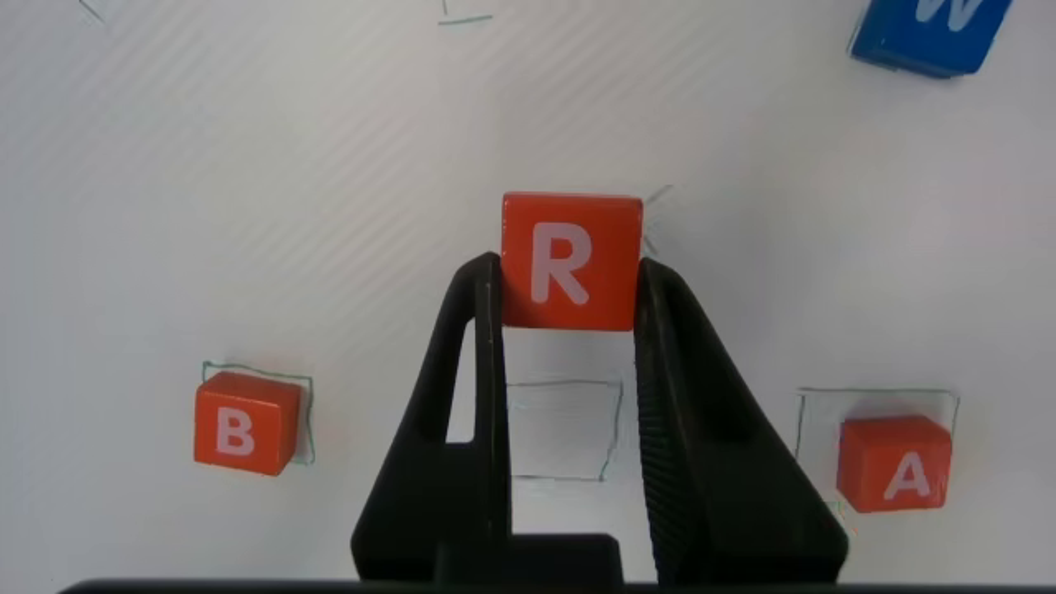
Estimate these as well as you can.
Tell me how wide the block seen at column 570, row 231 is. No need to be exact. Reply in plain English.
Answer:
About 3 cm across.
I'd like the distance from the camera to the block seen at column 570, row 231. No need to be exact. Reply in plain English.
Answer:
About 11 cm from the camera.
